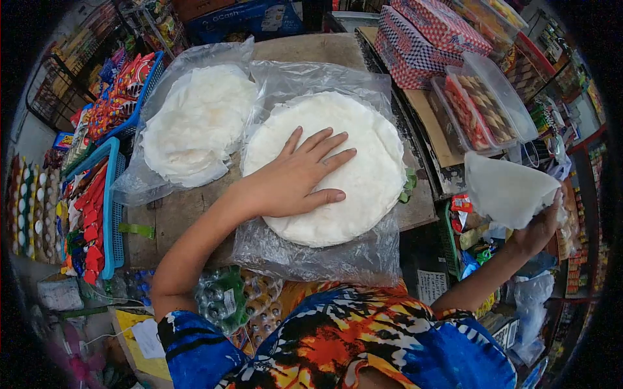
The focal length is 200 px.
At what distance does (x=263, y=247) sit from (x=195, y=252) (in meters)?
0.098

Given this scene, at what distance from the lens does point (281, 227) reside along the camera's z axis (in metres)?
0.257

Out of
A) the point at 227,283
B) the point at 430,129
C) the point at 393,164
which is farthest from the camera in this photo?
the point at 227,283

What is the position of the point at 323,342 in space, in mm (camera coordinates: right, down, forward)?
(13, 147, 162)

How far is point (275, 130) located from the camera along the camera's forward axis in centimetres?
28.5

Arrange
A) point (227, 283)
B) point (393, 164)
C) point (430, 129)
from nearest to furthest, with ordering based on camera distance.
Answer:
1. point (393, 164)
2. point (430, 129)
3. point (227, 283)

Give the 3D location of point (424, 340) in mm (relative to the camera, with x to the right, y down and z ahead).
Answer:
(115, 145, 139)

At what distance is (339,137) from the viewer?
271 mm

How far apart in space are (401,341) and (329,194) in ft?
0.634

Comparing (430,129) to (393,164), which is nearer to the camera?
(393,164)

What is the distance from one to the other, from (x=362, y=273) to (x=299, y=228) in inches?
4.61

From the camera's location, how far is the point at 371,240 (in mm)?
276

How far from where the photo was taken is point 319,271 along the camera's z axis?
29.0 centimetres

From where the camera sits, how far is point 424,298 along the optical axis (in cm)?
71.5

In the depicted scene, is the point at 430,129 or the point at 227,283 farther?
the point at 227,283

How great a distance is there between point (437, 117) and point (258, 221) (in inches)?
15.08

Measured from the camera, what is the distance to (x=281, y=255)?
0.269 metres

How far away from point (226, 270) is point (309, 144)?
44.7 cm

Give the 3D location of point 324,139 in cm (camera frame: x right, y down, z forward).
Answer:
(1.9, -8.0, 26.8)

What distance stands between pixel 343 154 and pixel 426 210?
0.175 metres

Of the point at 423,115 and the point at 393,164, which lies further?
the point at 423,115

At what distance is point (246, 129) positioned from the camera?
0.969 ft

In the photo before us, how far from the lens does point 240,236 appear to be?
267 millimetres
